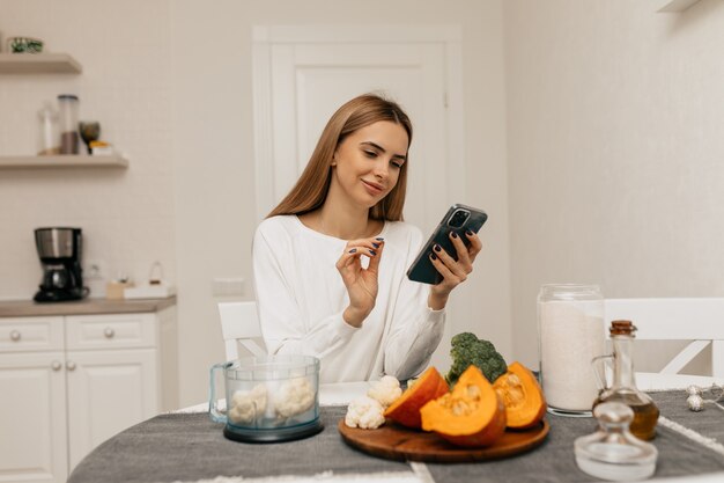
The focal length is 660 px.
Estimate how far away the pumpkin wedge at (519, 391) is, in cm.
87.0
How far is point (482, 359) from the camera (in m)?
0.954
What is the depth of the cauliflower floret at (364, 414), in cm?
88.8
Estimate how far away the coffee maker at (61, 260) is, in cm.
319.7
